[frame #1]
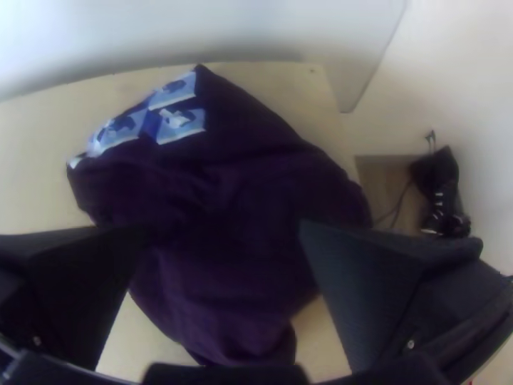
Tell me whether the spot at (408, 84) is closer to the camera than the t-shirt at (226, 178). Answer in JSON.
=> {"value": false}
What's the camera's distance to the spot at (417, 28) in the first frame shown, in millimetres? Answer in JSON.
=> {"value_mm": 421}
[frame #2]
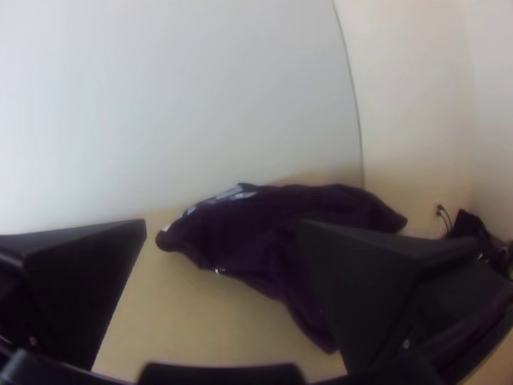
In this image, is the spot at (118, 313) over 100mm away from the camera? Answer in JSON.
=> {"value": true}
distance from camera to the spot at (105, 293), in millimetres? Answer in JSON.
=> {"value_mm": 68}
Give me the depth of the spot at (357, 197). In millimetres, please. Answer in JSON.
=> {"value_mm": 348}
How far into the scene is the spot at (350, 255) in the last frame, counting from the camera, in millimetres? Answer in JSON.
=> {"value_mm": 71}
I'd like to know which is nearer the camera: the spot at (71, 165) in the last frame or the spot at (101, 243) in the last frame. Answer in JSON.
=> {"value": "spot at (101, 243) in the last frame"}
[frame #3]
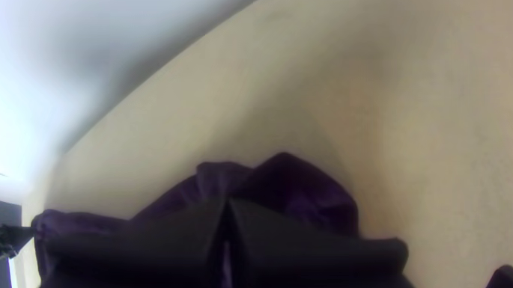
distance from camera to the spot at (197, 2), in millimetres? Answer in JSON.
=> {"value_mm": 420}
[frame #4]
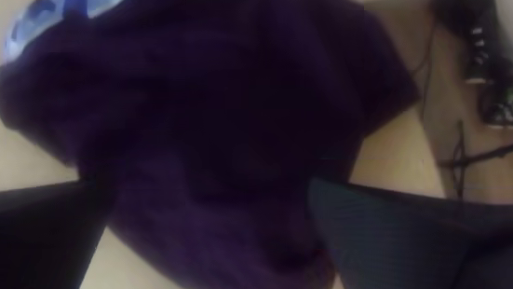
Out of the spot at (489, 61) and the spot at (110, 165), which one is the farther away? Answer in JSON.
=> {"value": "spot at (489, 61)"}
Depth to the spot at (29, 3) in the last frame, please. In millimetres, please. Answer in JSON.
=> {"value_mm": 262}
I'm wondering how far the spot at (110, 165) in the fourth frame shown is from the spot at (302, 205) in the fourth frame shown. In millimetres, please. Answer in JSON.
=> {"value_mm": 135}
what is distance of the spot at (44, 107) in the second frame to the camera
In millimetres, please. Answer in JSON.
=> {"value_mm": 535}
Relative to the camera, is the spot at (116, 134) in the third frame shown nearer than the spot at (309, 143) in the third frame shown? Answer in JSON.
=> {"value": false}
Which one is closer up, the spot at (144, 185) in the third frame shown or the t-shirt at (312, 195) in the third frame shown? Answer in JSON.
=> {"value": "t-shirt at (312, 195) in the third frame shown"}
